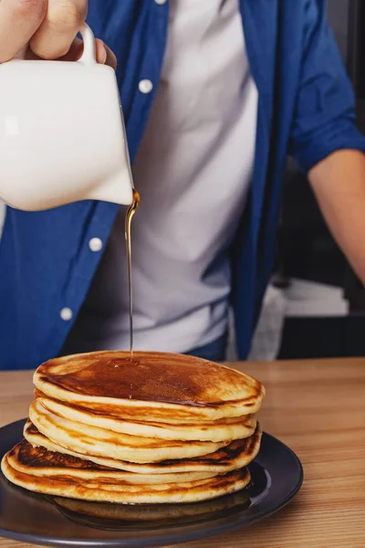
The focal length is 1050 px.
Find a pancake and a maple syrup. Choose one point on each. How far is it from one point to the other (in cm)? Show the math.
Pancake: at (168, 466), depth ≈ 56.5 cm
Maple syrup: at (129, 260), depth ≈ 66.6 cm
Difference in the image plane ≈ 11.4 cm
Depth difference = 66.6 − 56.5 = 10.1 cm
Total distance = √(difference in the image plane² + depth difference²) = √(11.4² + 10.1²) = 15.2 cm
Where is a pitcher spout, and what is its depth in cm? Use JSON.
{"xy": [115, 189], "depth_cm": 61.5}
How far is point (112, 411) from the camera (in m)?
0.564
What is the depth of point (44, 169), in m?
0.593
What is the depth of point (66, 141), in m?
0.590
